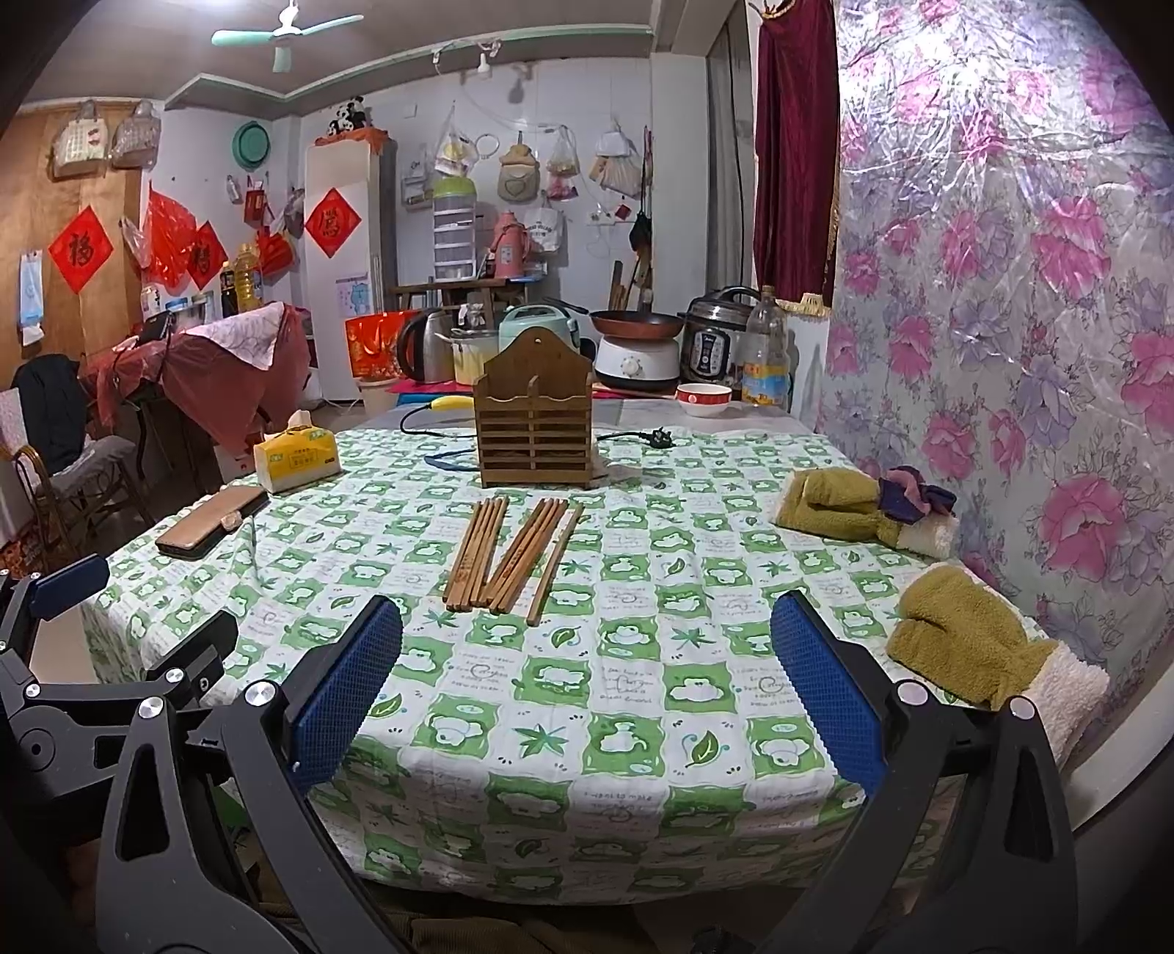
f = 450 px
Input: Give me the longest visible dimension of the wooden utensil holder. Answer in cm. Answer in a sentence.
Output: The length of the wooden utensil holder is about 20.1cm.
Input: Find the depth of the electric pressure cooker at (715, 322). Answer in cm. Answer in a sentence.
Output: The electric pressure cooker at (715, 322) appears at a camera distance of 106.7cm.
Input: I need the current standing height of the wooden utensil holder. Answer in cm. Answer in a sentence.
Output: In this pose, the height of the wooden utensil holder is 16.9cm.
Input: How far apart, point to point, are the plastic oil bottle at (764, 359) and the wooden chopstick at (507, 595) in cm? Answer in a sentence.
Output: The distance of the plastic oil bottle at (764, 359) from the wooden chopstick at (507, 595) is about 81.9cm.
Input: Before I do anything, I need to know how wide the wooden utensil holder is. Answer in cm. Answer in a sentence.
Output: The width across the wooden utensil holder works out to 14.2cm.
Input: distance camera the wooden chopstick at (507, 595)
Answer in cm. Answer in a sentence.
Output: The z-distance from the camera to the wooden chopstick at (507, 595) is 34.9cm.
